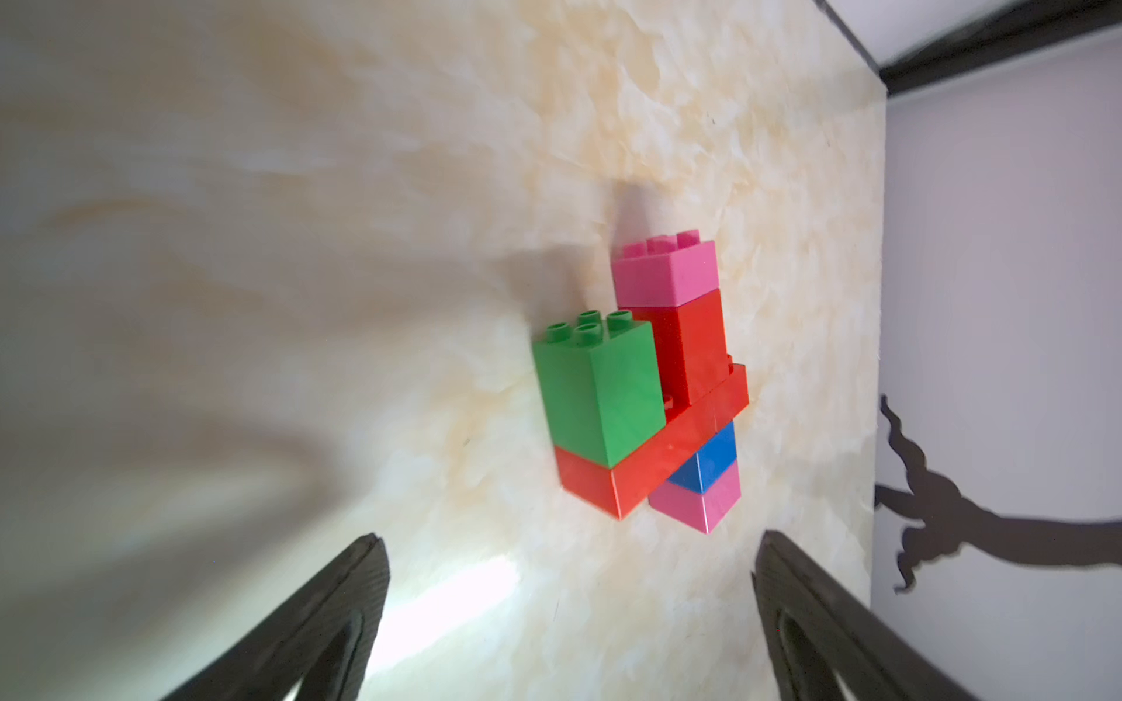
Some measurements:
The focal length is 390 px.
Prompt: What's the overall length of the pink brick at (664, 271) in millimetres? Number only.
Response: 45

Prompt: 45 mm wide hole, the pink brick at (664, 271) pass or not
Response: yes

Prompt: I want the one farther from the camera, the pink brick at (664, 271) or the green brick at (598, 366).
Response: pink brick

